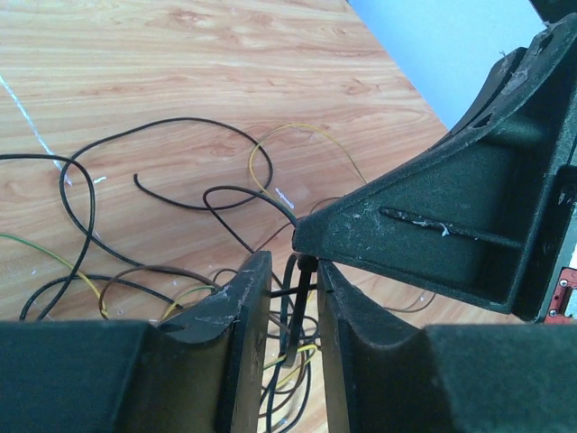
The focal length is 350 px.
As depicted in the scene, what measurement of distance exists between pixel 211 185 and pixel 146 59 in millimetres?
156

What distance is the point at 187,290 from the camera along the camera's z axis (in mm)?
252

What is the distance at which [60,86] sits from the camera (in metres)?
0.289

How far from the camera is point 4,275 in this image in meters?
0.207

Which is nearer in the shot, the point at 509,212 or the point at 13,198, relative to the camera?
the point at 509,212

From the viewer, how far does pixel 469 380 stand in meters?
0.031

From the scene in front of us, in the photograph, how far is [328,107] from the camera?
45.1 cm

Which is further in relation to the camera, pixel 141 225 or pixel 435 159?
pixel 141 225

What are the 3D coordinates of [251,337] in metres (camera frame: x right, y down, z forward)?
(-0.011, 0.031, 0.094)

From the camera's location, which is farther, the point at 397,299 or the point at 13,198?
the point at 397,299

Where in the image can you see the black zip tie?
(300, 302)

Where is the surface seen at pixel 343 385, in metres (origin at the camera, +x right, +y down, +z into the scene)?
(0.009, 0.031, 0.066)

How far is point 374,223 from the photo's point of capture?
13.2 cm

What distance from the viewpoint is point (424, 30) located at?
2.079 feet

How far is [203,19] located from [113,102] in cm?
19.2

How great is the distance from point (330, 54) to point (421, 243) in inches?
18.49

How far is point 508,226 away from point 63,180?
269 millimetres

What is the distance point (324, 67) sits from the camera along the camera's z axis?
0.498 m
